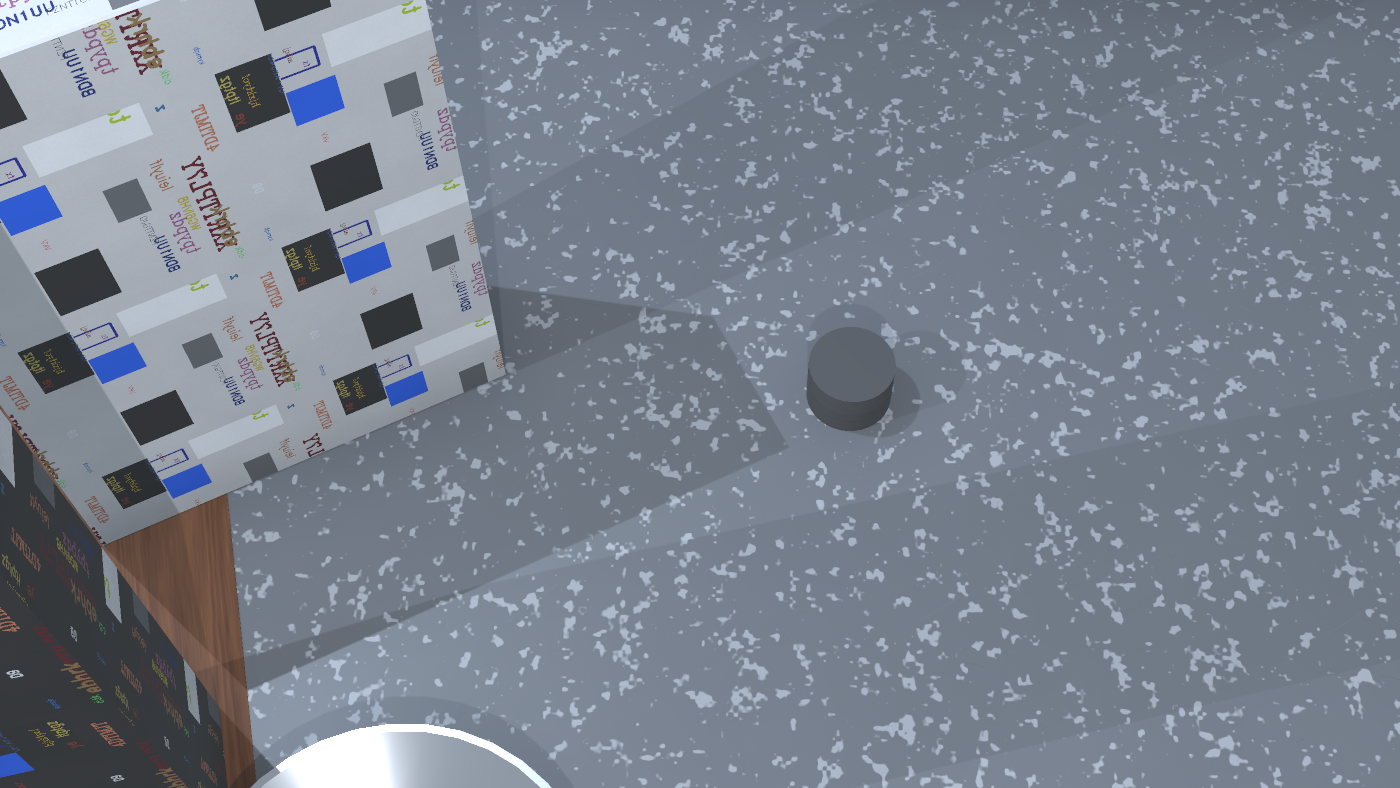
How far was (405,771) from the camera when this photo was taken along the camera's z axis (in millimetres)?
692

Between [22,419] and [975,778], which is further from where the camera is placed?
[975,778]

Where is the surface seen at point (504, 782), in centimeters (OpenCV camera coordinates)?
(-7.4, 14.7, 68.5)

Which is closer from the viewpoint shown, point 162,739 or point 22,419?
point 162,739

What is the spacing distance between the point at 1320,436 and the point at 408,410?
39.2cm

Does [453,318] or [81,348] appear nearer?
[81,348]

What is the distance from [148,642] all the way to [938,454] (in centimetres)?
33.3

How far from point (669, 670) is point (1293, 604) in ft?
0.839

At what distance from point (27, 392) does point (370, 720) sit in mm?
184

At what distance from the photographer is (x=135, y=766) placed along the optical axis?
606mm

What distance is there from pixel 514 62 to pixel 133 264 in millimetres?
303

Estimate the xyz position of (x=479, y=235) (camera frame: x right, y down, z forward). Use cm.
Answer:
(-10.1, -7.3, 82.9)

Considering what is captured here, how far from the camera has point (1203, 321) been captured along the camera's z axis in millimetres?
802

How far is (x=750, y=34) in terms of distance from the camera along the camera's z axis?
2.902 feet

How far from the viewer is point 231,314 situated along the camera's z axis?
66.6 cm

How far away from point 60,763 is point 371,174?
0.735ft

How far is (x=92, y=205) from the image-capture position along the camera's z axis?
1.920ft

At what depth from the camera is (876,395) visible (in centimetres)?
75.6

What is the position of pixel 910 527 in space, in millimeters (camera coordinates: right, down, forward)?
(88, 56, 755)

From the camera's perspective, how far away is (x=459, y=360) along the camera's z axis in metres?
0.765

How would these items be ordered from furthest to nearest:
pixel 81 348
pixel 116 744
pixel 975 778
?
1. pixel 975 778
2. pixel 81 348
3. pixel 116 744

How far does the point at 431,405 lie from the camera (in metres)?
0.784

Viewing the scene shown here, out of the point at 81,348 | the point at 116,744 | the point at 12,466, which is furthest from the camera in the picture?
the point at 81,348
